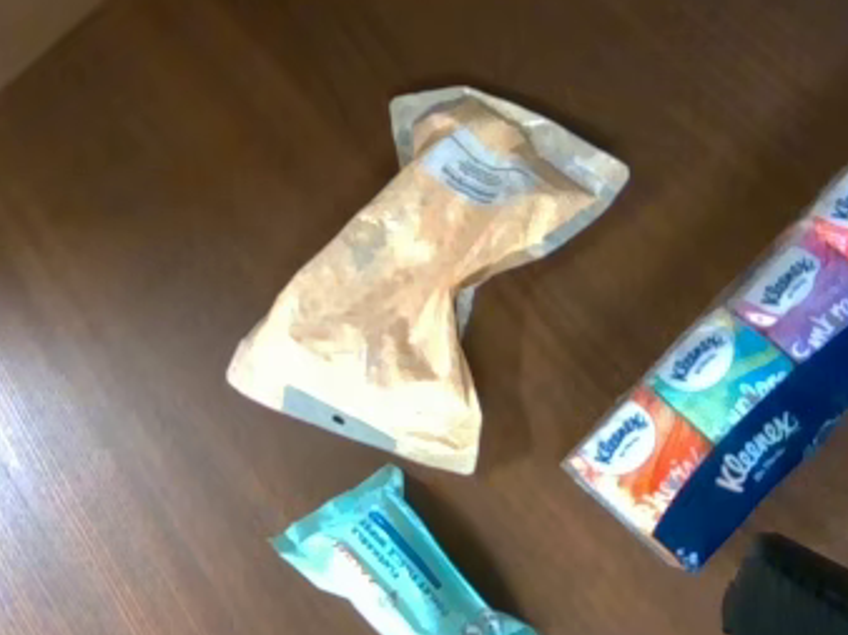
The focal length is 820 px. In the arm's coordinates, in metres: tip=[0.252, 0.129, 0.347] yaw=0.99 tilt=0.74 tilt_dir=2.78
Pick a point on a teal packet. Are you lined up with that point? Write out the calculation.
Teal packet: at (360, 545)
Spot straight below the gripper: (467, 533)
Offset right in the picture ≈ -0.052 m
Offset up in the picture ≈ -0.007 m
Picture right, in the arm's axes = (cos(yaw), sin(yaw)) = (cos(0.99), sin(0.99)) = (0.549, 0.836)
Picture up, in the arm's axes = (-sin(yaw), cos(yaw)) = (-0.836, 0.549)
Move = offset right · picture right + offset up · picture up = -0.052 · (0.549, 0.836) + (-0.007) · (-0.836, 0.549) = (-0.023, -0.047) m
Target = tip + move = (0.252, 0.129) + (-0.023, -0.047) = (0.229, 0.082) m
Distance to move = √((-0.023)² + (-0.047)²) = 0.052 m
Lined up (within 0.02 m)? 0.052 ≥ 0.02, so no
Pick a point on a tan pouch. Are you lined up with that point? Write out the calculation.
Tan pouch: at (347, 360)
Spot straight below the gripper: (467, 533)
Offset right in the picture ≈ -0.061 m
Offset up in the picture ≈ 0.091 m
Picture right, in the arm's axes = (cos(yaw), sin(yaw)) = (cos(0.99), sin(0.99)) = (0.549, 0.836)
Picture up, in the arm's axes = (-sin(yaw), cos(yaw)) = (-0.836, 0.549)
Move = offset right · picture right + offset up · picture up = -0.061 · (0.549, 0.836) + 0.091 · (-0.836, 0.549) = (-0.110, -0.001) m
Target = tip + move = (0.252, 0.129) + (-0.110, -0.001) = (0.142, 0.128) m
Distance to move = √((-0.110)² + (-0.001)²) = 0.110 m
Lined up (within 0.02 m)? 0.110 ≥ 0.02, so no
